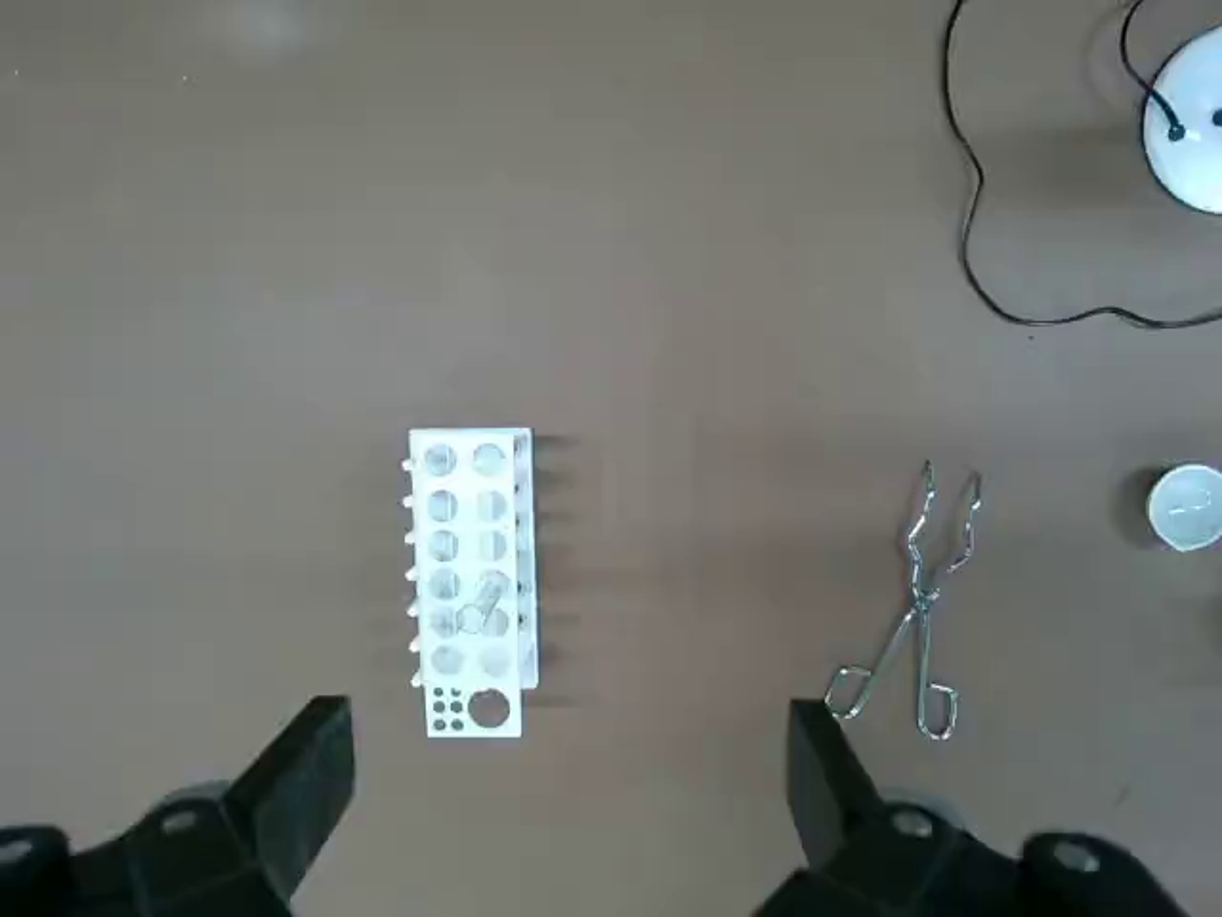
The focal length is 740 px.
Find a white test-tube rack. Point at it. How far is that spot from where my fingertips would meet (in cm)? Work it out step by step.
Where the fingertips would meet: pixel (575, 709), depth ≈ 15.6 cm
White test-tube rack: pixel (472, 579), depth ≈ 52.8 cm
Ahead = object depth - fingertip depth = 52.8 - 15.6 = 37.2 cm
Right of the fingertips ≈ -9.2 cm
Down from the fingertips ≈ 2.8 cm
Straight-line distance = √(ahead² + right² + down²) = √(37.2² + (-9.2)² + 2.8²) = 38.4 cm
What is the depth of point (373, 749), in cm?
64.4
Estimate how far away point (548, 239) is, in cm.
59.4
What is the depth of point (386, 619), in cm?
63.1
